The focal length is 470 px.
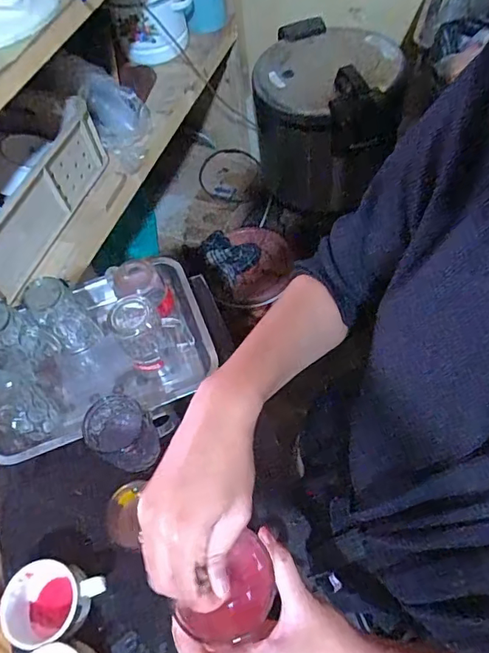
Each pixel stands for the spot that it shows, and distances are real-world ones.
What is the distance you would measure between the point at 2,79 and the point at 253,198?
1028 millimetres

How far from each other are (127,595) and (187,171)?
1415 mm

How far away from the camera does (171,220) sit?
1.58 meters

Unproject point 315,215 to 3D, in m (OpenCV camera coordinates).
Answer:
(0.197, -0.308, 1.309)

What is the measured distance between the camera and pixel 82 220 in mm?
962

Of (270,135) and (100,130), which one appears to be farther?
(270,135)

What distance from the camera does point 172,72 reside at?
1.20 metres

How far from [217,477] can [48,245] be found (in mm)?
776

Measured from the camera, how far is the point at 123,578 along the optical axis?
1.979 ft

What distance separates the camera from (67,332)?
702mm

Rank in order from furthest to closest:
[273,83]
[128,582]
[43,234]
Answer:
[273,83], [43,234], [128,582]

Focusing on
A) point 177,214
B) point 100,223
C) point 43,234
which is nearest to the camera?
point 43,234

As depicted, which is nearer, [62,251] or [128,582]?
[128,582]

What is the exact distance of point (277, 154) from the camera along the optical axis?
1.27 metres

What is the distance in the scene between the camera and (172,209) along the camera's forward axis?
161.6cm

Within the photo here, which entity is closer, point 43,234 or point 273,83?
point 43,234

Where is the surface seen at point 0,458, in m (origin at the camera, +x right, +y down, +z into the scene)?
(-0.332, 0.180, 0.641)

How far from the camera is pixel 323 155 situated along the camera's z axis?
1124 mm

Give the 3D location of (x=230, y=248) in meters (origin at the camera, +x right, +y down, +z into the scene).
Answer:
(-0.038, -0.216, 1.314)

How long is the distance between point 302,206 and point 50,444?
0.92 m

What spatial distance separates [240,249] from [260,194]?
394 mm

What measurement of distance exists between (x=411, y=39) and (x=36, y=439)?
1.16 m

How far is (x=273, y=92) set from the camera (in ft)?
3.74
